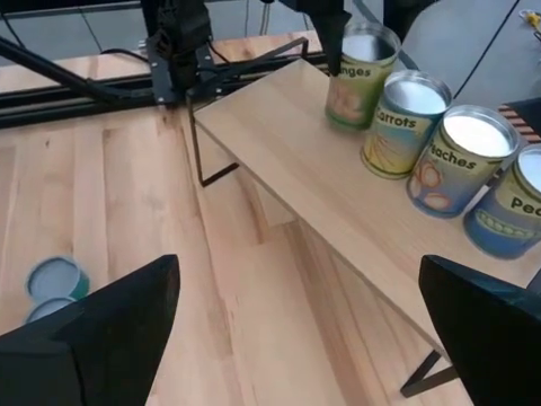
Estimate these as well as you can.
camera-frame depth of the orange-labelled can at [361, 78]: 38.3 centimeters.
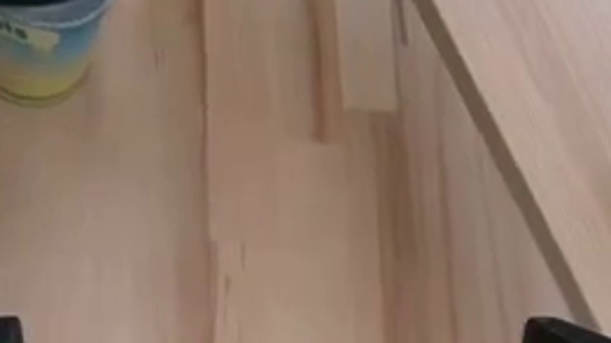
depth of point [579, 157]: 37.5 centimeters.
